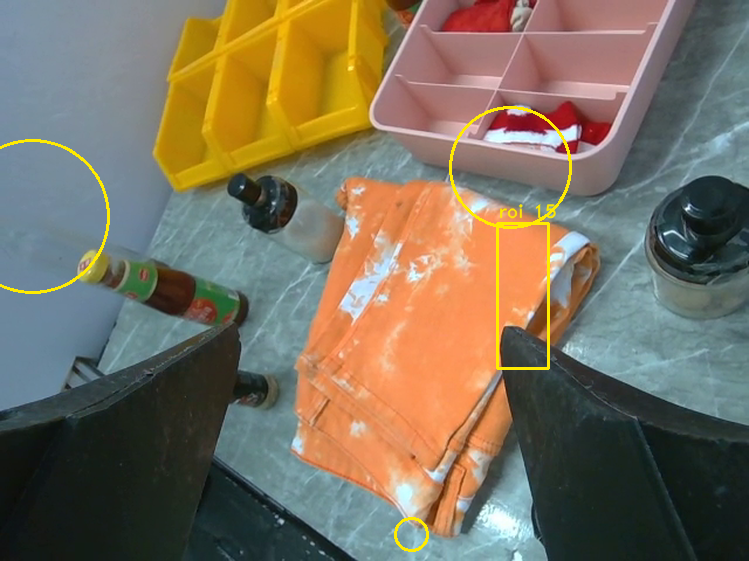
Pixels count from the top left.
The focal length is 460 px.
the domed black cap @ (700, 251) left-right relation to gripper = right
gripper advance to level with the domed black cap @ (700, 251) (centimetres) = 9
